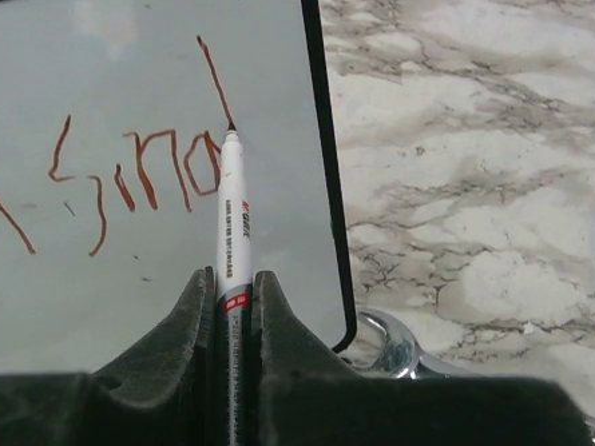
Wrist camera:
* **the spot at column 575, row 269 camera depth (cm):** 31.8
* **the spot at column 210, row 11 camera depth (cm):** 16.9
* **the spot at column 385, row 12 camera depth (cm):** 43.0
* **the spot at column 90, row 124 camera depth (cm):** 18.4
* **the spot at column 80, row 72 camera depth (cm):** 17.3
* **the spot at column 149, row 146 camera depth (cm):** 19.3
